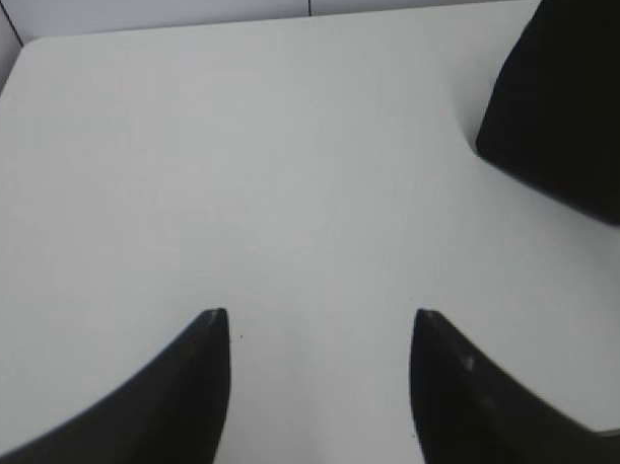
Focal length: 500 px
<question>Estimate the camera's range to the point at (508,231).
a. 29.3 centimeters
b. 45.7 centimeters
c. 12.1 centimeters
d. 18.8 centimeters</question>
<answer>b. 45.7 centimeters</answer>
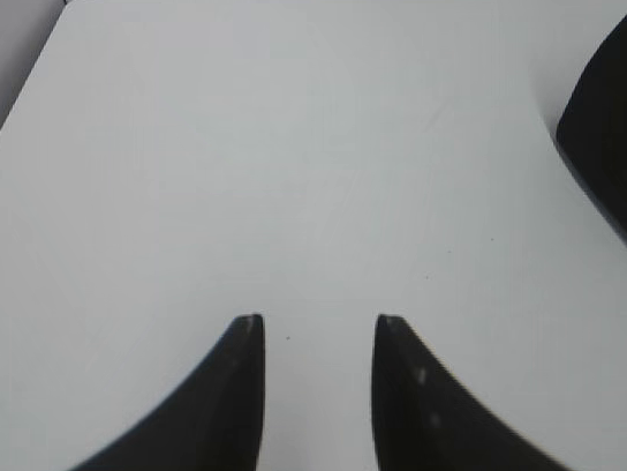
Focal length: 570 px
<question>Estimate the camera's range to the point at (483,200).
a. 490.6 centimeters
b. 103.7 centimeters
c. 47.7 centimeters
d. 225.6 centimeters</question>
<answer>c. 47.7 centimeters</answer>
